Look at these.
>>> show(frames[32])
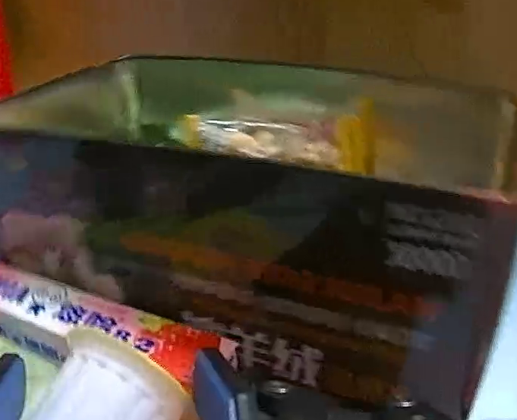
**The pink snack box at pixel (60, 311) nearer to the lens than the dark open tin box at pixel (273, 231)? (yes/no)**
No.

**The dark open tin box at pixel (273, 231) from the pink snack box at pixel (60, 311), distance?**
8.4 cm.

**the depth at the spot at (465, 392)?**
15.6 cm.

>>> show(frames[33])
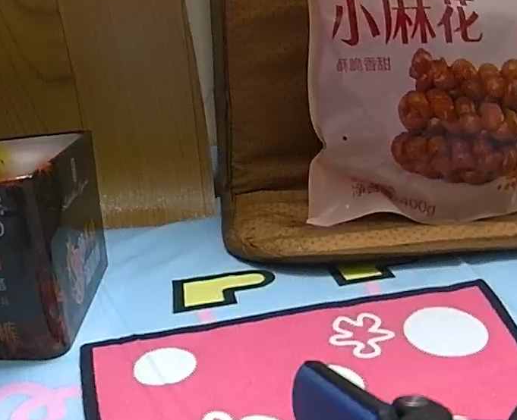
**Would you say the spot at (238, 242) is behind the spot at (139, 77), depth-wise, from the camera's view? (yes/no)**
No.

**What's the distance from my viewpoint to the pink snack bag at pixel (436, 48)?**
32.4 cm.

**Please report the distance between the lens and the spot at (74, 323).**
25.2 cm.

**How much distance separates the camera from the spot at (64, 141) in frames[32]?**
17.5 cm.

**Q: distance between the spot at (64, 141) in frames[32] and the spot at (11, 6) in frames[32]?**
28.8 cm.

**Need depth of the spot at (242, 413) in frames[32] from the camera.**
9.5 cm.

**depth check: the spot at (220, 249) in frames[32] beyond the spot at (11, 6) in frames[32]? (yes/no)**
No.

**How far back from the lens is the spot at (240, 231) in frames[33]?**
36.8 cm.

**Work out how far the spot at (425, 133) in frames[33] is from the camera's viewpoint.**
34.1 cm.

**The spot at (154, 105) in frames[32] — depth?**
29.8 cm.

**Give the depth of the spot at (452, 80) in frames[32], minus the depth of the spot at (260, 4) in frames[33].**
-6.9 cm.

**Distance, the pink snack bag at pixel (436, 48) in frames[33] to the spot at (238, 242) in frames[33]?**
17.3 cm.

